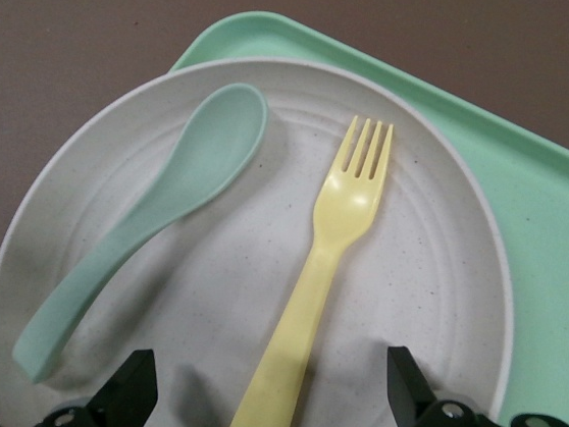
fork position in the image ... (317, 287)
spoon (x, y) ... (154, 217)
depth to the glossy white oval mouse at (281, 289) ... not in frame
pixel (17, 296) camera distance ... 0.157 m
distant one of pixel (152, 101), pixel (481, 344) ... pixel (152, 101)
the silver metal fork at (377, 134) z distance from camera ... not in the image
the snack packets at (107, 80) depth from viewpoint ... no snack packets in this image
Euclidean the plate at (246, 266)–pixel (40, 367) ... 0.083 m
